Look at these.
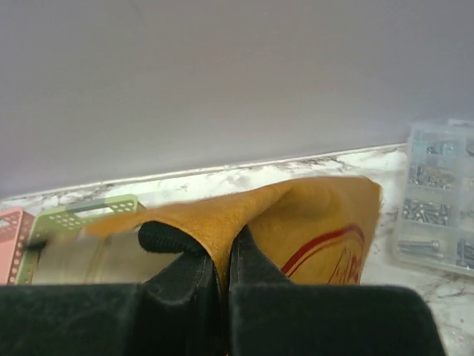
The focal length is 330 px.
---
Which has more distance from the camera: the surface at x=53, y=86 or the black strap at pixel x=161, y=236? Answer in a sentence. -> The surface at x=53, y=86 is the more distant one.
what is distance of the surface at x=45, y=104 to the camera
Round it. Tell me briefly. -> Estimated at 46 cm.
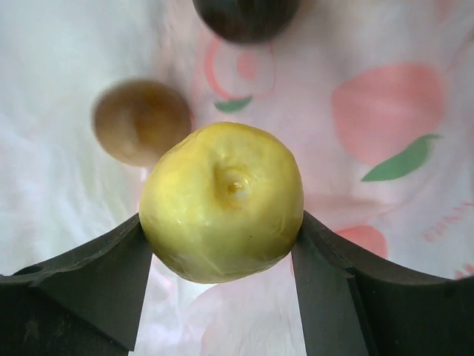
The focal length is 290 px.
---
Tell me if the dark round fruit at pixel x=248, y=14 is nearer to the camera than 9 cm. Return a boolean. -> false
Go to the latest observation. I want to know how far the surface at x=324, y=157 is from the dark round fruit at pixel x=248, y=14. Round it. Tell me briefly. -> Approximately 11 cm.
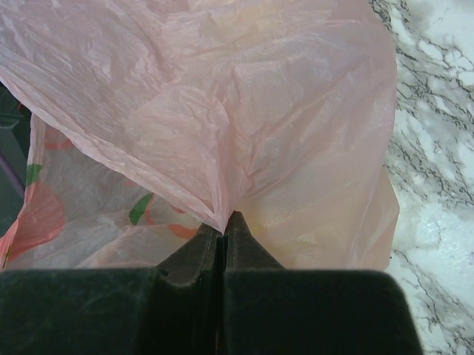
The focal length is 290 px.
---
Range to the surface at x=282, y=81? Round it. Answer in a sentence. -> I'd say 21 cm.
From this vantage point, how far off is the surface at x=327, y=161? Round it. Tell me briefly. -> Estimated at 21 cm.
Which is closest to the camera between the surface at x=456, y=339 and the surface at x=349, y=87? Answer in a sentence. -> It looks like the surface at x=349, y=87 is nearer.
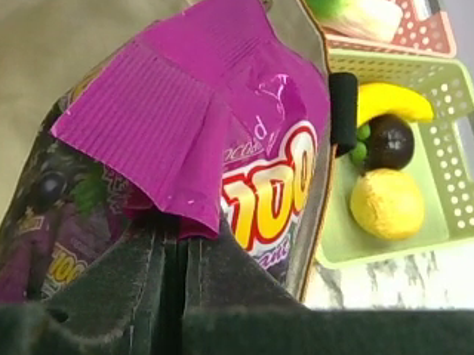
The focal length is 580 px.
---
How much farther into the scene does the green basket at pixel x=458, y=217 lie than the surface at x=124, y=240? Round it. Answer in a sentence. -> The green basket at pixel x=458, y=217 is 59 cm farther back.
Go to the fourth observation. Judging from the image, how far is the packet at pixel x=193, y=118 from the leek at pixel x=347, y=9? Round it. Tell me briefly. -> 57 cm
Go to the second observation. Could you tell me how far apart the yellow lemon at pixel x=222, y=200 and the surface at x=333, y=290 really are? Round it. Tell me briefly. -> About 4 cm apart.
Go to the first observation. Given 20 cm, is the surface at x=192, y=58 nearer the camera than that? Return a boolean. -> false
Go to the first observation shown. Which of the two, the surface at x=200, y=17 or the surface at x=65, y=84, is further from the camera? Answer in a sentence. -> The surface at x=65, y=84, it's more distant.
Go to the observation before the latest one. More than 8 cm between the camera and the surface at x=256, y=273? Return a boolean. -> false
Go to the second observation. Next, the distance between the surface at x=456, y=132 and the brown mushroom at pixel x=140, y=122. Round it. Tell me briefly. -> Just about 21 cm.
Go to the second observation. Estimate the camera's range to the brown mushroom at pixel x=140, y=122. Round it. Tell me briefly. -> Depth: 21 cm.
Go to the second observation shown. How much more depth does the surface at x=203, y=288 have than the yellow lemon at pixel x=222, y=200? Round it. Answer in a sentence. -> That's about 22 cm.
